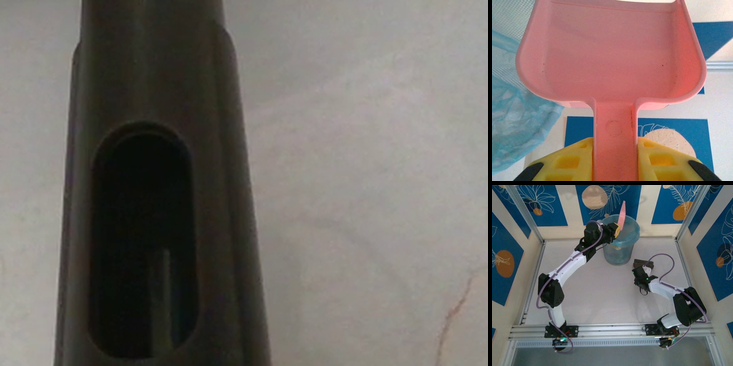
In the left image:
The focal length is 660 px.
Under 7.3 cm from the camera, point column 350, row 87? no
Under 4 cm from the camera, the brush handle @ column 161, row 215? no
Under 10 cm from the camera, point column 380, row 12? no
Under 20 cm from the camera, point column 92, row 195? yes
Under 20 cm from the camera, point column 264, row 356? yes
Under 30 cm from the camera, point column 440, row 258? yes
